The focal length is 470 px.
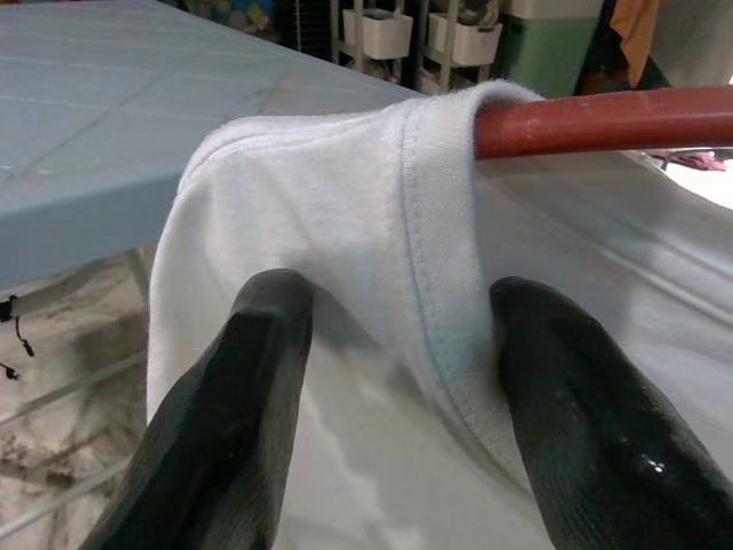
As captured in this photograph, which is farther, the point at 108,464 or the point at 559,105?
the point at 108,464

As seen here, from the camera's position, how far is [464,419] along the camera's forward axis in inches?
3.26

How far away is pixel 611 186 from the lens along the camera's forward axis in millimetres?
95

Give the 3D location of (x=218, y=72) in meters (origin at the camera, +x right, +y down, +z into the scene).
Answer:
(-0.154, -0.201, 0.470)

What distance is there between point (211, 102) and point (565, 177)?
362 millimetres

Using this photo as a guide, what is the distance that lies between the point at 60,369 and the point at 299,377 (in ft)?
3.868

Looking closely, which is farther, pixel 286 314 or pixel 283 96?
pixel 283 96

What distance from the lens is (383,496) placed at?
0.151m

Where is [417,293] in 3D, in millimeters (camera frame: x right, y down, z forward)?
(8, 4, 80)

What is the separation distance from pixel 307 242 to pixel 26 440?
109.6 centimetres

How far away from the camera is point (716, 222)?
94 mm

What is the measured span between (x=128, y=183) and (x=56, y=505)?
71.7 centimetres

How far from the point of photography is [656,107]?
0.071m

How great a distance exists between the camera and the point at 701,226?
93mm

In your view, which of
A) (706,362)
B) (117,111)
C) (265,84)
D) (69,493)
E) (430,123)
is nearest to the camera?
(430,123)

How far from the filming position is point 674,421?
6.0cm

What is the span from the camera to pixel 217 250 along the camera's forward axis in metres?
0.117

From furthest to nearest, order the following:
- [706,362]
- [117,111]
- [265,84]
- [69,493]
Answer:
[69,493]
[265,84]
[117,111]
[706,362]

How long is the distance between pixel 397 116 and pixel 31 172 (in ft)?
0.935

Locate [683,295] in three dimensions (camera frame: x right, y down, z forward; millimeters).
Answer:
(66, 5, 97)

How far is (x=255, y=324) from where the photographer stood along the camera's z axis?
2.87 inches

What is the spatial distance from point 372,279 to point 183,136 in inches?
11.21

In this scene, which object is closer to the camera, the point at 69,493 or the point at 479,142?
the point at 479,142
